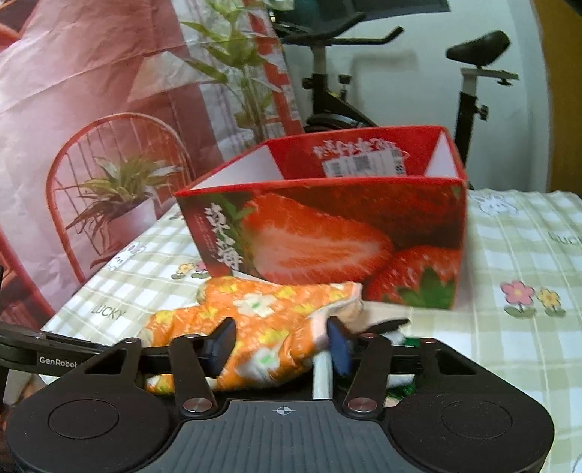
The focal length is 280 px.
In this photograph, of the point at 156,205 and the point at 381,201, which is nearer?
the point at 381,201

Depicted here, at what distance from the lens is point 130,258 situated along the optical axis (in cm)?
51.2

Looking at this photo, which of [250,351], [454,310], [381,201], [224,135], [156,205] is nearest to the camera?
[250,351]

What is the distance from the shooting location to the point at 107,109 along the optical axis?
0.540 m

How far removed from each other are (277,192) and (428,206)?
0.427 feet

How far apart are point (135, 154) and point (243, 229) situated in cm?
52.8

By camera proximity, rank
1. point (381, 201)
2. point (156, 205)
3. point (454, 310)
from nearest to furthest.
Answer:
point (381, 201), point (454, 310), point (156, 205)

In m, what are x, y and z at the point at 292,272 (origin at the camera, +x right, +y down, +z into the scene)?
(0.002, 0.039, 0.300)

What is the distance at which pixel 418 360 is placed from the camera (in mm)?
77

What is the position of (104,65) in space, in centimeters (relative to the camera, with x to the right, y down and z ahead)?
(-46.7, -45.4, 49.7)

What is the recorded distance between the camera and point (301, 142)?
45.8 centimetres

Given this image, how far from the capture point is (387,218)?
0.216 metres

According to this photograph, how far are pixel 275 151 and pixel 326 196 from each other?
0.290m

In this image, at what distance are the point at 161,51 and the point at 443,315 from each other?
874 millimetres

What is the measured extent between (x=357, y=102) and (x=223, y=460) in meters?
1.455

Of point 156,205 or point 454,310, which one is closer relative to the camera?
point 454,310

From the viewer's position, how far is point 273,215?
267 millimetres

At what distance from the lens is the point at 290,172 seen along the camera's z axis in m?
0.497

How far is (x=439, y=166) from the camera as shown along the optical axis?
297mm

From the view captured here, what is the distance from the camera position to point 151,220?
700mm

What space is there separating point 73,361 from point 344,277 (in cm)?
24.3

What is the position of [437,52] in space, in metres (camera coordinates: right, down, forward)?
(0.626, -0.798, 0.884)

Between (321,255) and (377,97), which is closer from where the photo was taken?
(321,255)
